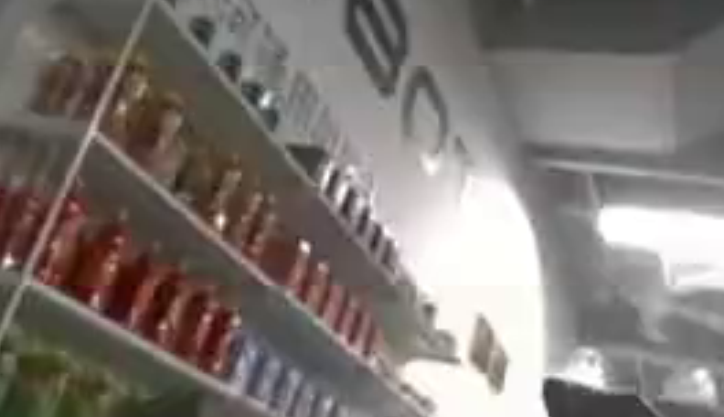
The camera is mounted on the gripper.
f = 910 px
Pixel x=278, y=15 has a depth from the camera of 312cm.
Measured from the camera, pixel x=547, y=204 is 732cm away.
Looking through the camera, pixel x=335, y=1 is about 349cm away.
